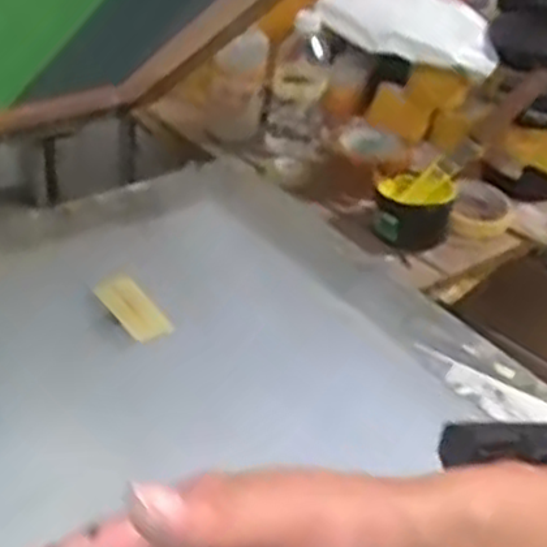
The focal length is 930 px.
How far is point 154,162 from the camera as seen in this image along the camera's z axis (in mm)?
1379

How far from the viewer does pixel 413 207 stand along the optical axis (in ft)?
3.508

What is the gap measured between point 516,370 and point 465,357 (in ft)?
0.160

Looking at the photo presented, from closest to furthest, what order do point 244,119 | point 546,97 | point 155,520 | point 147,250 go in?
1. point 155,520
2. point 147,250
3. point 546,97
4. point 244,119

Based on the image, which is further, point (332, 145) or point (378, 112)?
point (378, 112)

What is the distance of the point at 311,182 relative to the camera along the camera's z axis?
1144 mm

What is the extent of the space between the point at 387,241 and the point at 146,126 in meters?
0.452

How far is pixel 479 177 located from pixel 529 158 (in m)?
0.065

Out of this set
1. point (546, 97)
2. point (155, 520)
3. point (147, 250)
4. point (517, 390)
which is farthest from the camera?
point (546, 97)

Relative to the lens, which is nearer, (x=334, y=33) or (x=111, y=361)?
(x=111, y=361)

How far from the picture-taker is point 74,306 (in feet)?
2.909

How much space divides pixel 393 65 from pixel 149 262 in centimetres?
48.4

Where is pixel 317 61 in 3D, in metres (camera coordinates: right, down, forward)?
(0.054, -0.260, 1.152)

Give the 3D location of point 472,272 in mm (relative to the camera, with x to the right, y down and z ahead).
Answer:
(235, -1, 1101)

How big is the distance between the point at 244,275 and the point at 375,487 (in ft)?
2.160

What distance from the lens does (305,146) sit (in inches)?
47.34

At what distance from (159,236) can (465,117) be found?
17.90 inches

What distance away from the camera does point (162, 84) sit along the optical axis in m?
1.028

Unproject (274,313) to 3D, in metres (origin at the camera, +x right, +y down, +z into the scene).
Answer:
(0.001, 0.040, 0.926)

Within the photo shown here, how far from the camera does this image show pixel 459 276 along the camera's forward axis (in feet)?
3.568

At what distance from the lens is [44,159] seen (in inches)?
47.40

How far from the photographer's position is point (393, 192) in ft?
3.558

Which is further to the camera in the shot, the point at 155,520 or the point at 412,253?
the point at 412,253
